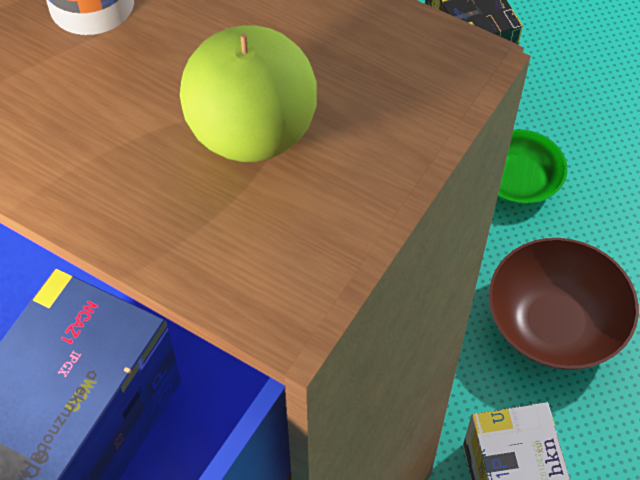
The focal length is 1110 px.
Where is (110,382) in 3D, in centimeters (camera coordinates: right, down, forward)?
(-9.8, 6.7, 52.0)

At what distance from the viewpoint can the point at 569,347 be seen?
1.095 metres

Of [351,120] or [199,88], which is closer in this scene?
[199,88]

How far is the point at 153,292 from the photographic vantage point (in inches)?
18.44

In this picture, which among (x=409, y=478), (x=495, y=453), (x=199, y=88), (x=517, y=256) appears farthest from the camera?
(x=517, y=256)

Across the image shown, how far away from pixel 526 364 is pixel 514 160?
24.4 centimetres

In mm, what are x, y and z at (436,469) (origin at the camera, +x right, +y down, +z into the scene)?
(108, 214, 1033)

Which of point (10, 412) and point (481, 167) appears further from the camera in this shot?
point (481, 167)

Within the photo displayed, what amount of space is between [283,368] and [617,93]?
3.018ft

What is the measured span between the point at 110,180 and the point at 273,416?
0.128 metres

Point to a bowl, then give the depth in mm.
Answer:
(532, 168), 1209 mm

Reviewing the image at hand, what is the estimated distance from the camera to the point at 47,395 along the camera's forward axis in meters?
0.516

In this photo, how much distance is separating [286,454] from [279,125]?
0.569 feet

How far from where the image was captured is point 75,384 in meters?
0.519

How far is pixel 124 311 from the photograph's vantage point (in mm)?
539

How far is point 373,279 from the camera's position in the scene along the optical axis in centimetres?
47.1

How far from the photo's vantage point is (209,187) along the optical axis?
0.497 m

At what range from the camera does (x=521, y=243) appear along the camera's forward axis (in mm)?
1163
